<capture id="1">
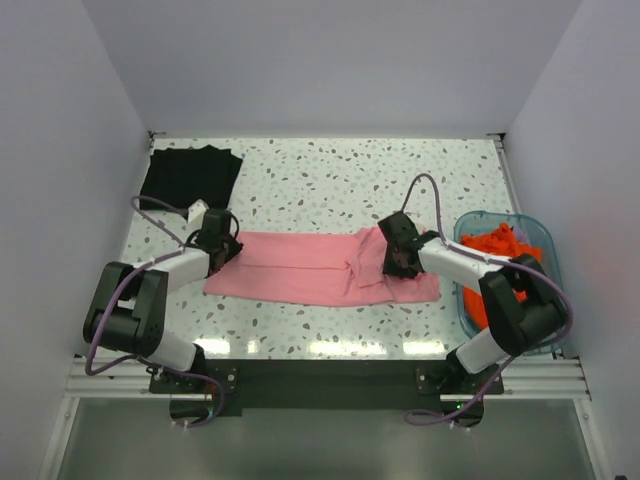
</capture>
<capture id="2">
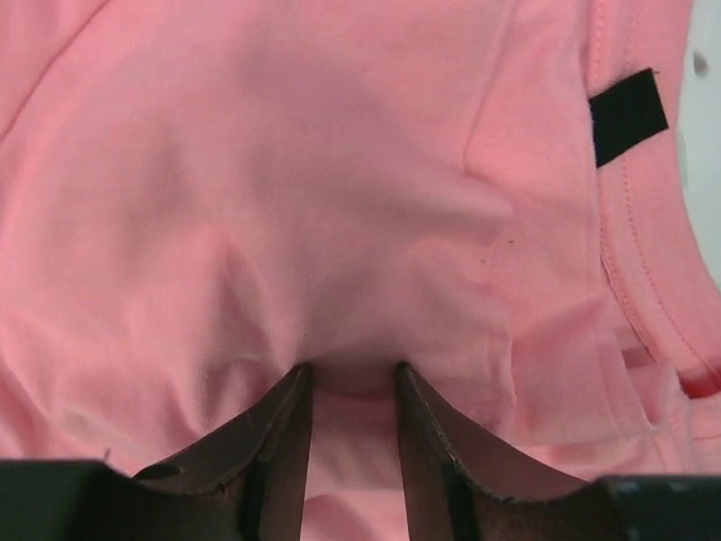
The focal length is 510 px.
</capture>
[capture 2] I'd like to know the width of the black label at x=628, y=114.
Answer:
1.6 centimetres.
